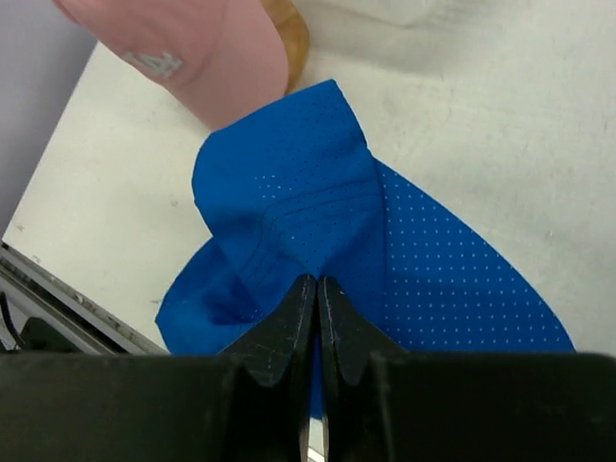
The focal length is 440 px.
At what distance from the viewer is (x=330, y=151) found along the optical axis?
0.17 metres

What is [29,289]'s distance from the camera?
576 mm

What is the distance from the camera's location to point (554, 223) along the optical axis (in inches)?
12.18

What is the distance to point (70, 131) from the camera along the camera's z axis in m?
0.62

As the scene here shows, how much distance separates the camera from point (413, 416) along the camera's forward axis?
1.22 inches

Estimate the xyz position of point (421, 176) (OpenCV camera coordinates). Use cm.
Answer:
(9.4, -4.5, 36.5)

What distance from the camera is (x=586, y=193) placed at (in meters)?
0.30

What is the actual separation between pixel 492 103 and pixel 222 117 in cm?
23.8

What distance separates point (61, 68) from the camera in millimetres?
659

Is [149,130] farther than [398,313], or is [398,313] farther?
[149,130]

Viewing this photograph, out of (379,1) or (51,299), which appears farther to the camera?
(51,299)

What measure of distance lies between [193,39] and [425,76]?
20.0cm

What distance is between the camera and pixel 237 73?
0.38 metres

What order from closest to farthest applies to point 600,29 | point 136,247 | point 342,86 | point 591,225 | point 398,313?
point 398,313 → point 591,225 → point 600,29 → point 342,86 → point 136,247

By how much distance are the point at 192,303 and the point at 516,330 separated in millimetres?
130

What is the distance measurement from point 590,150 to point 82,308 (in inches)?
20.75

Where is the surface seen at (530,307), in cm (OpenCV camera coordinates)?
(8.1, 2.8, 15.9)

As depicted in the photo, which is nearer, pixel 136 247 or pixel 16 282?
pixel 136 247

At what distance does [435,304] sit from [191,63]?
302mm

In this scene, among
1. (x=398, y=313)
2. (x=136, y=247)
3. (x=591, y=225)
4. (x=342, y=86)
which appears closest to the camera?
(x=398, y=313)

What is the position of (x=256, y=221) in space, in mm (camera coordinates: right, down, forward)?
(-19, -4, 163)

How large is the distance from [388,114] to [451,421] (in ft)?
1.27

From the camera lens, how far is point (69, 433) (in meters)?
0.03
